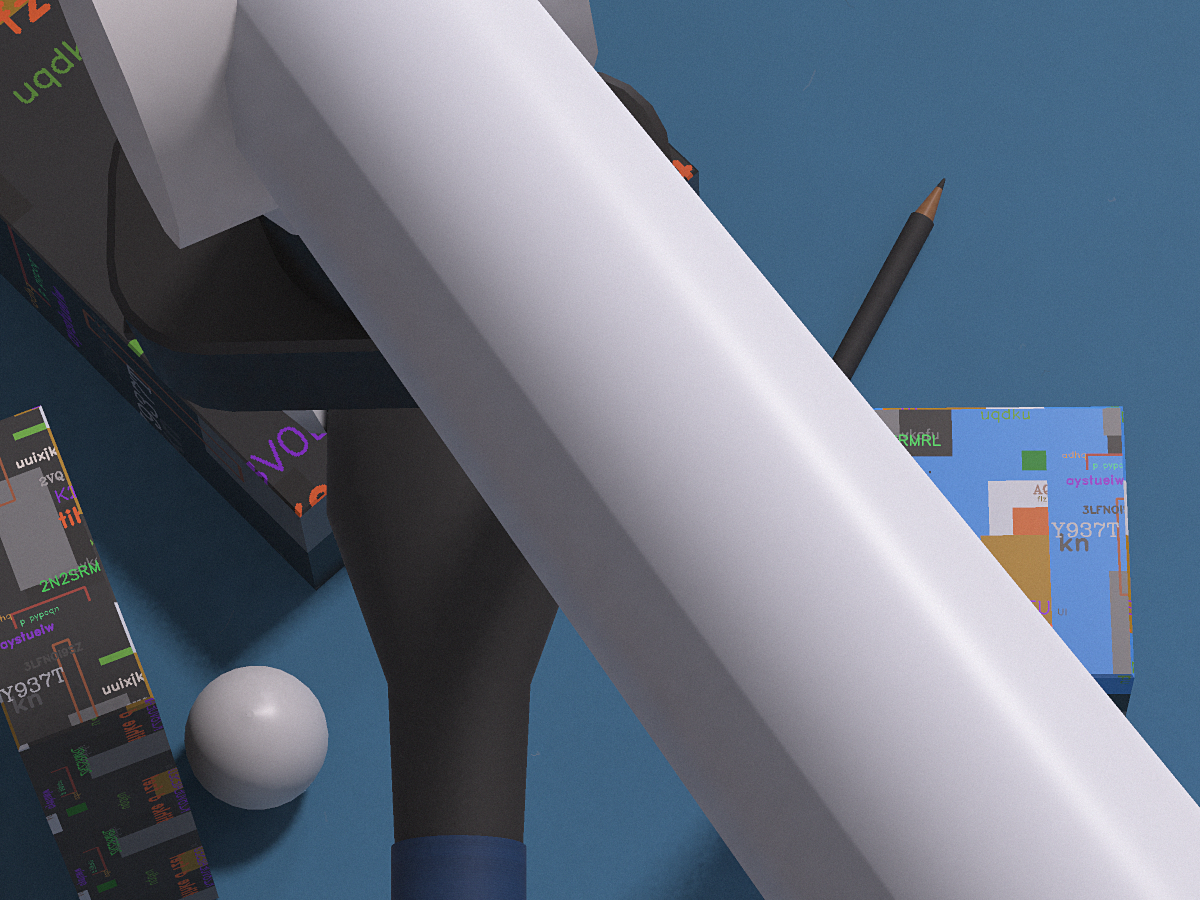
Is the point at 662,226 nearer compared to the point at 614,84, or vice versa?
the point at 662,226

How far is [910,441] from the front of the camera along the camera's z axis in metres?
1.267

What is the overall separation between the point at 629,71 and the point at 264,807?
0.276 meters

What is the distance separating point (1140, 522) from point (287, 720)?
0.271 m

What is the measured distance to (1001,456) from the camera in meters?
1.264

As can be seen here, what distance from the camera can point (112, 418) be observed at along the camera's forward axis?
150.8 centimetres

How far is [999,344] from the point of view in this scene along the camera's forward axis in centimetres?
151.1

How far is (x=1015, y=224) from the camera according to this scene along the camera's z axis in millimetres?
1526

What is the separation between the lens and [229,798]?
56.45 inches

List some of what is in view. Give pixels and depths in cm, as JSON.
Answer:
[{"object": "ball", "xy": [256, 737], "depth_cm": 142.3}]

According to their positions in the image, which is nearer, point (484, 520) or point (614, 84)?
point (614, 84)

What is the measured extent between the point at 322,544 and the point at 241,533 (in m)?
0.043

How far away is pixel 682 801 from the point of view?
4.776 ft

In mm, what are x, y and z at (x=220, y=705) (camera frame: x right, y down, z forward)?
(-112, 75, 1428)

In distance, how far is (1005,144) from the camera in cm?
153.7

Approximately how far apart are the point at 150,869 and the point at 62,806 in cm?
7.9

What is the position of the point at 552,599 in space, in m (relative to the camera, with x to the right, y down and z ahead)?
(-0.011, 0.033, 1.080)
